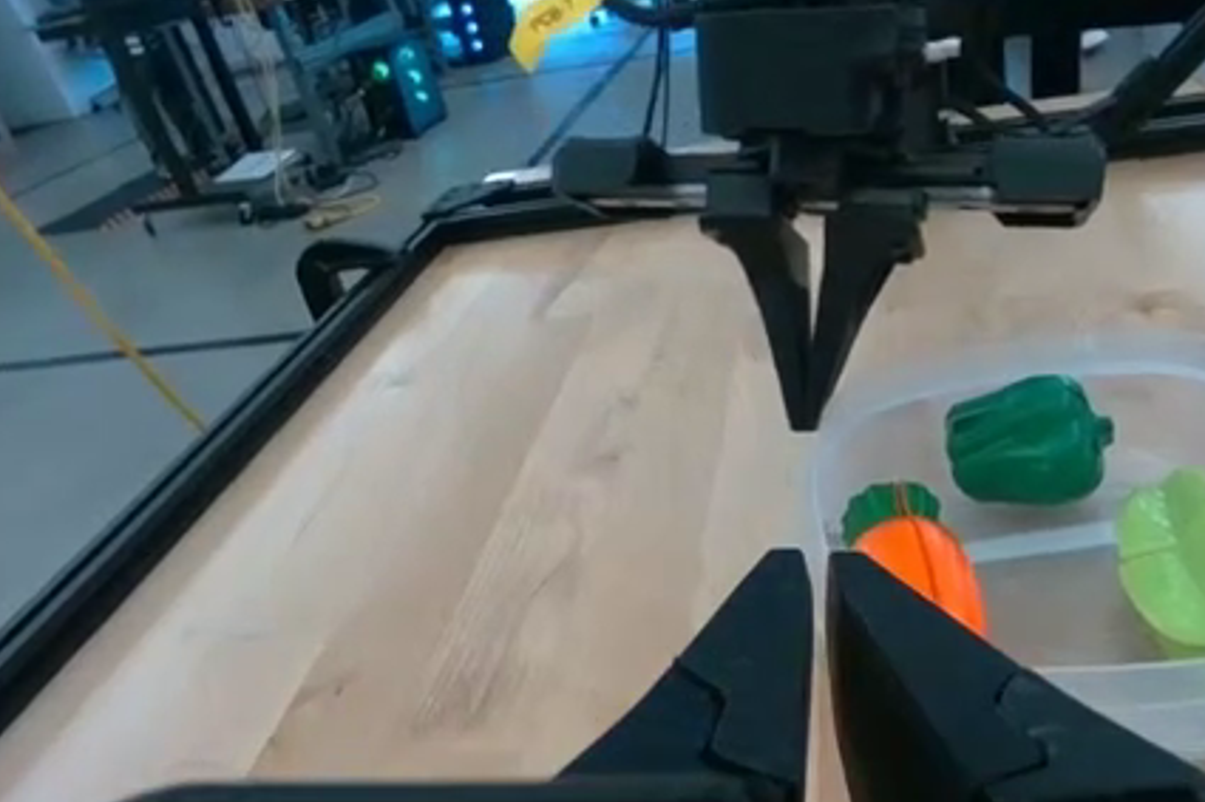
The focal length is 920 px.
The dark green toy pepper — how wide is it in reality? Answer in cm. 5.9 cm
